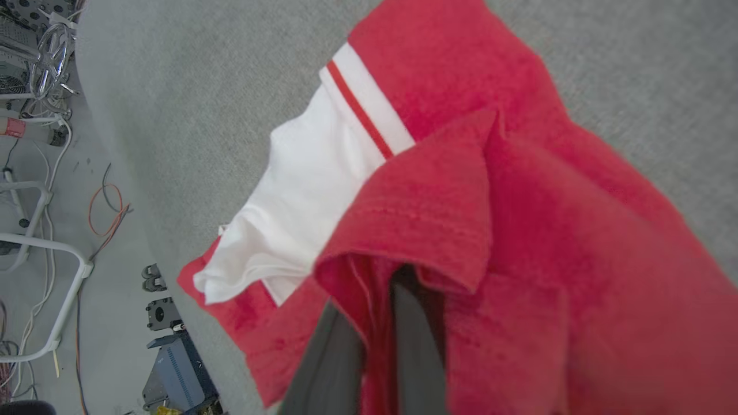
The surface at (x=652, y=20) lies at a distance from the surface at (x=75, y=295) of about 167.3 cm.
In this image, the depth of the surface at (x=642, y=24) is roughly 8.8 cm.
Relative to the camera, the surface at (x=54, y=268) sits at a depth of 115.6 cm.
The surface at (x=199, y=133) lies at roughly 17.9 cm from the camera.
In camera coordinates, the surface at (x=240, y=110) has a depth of 16.1 cm.
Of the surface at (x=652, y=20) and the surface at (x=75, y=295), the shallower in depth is the surface at (x=652, y=20).
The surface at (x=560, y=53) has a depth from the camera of 9.7 cm.
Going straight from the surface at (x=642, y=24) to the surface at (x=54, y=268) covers 182.1 cm.
